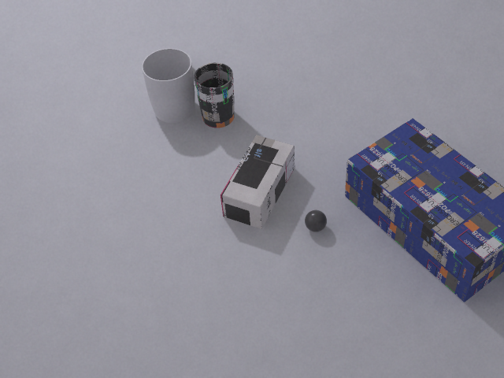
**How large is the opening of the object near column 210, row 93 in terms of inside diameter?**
roughly 1.9 inches

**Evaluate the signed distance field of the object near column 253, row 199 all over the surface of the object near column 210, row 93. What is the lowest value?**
roughly 2.8 inches

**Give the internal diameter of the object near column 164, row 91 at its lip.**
roughly 2.5 inches

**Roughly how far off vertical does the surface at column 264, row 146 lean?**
roughly 90 degrees

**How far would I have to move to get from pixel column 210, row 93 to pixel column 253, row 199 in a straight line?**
roughly 6.8 inches

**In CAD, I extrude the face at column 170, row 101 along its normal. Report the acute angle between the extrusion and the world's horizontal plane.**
roughly 2 degrees

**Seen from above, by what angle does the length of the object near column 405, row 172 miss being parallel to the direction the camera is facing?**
roughly 34 degrees

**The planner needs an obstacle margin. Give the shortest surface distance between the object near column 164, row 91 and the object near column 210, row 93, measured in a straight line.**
roughly 0.3 inches

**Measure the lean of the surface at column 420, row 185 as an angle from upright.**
roughly 90 degrees

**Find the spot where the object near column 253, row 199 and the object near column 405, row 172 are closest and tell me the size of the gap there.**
roughly 3.0 inches

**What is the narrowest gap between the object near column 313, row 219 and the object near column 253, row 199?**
roughly 1.8 inches

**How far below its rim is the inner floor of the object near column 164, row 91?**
roughly 3.1 inches

